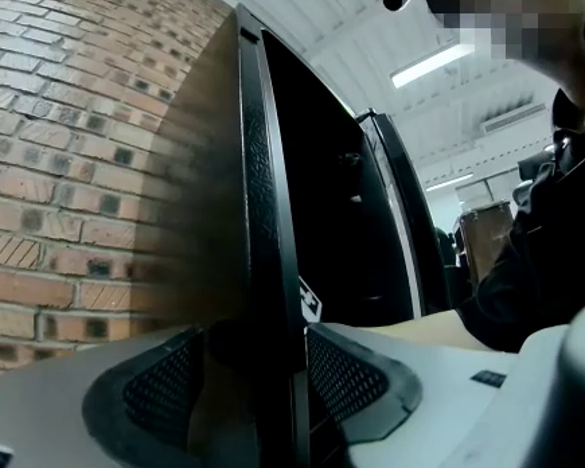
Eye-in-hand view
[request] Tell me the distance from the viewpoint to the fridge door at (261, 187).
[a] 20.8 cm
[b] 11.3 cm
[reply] [b]
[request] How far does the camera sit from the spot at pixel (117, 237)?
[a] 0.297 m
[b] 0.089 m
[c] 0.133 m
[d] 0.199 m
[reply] [a]
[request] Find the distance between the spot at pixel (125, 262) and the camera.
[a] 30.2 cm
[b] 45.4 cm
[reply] [a]
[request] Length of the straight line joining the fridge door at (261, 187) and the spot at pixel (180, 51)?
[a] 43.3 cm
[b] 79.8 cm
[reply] [b]
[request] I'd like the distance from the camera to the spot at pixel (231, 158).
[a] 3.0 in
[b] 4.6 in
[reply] [b]
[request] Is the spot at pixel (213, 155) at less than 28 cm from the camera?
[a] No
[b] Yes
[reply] [b]
